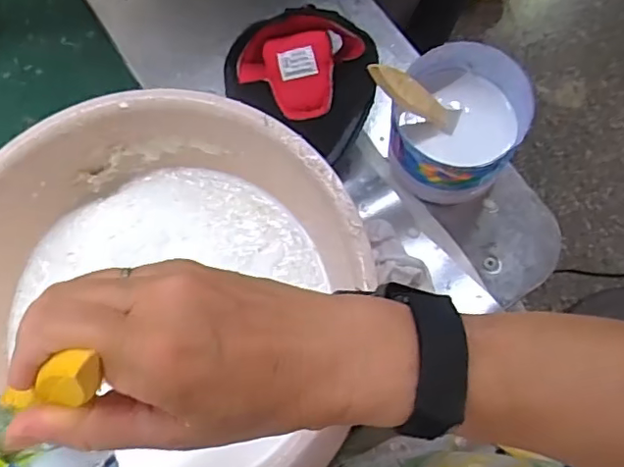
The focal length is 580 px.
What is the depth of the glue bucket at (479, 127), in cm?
47.8
